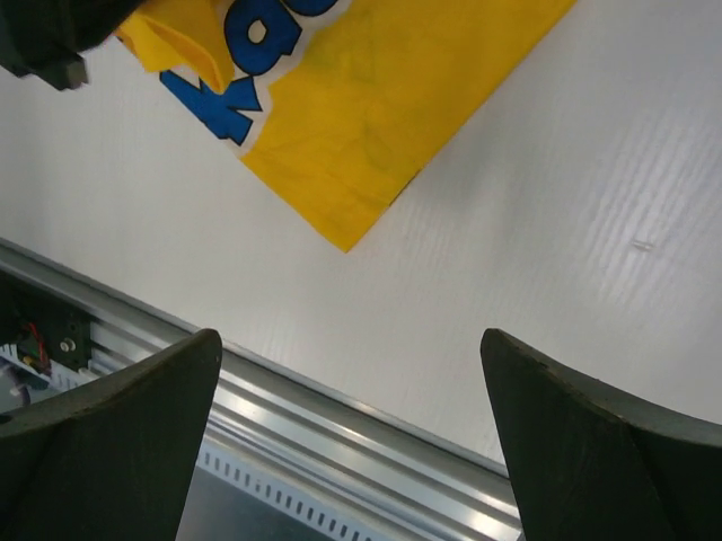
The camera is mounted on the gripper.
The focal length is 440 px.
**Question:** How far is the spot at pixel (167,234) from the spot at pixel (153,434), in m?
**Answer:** 0.27 m.

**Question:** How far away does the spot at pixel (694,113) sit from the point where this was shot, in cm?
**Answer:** 20 cm.

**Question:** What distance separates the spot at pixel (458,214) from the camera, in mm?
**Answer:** 250 mm.

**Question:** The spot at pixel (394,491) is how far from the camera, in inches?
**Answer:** 14 in.

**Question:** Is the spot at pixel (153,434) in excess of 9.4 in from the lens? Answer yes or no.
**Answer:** No.

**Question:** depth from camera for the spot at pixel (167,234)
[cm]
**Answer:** 34 cm.

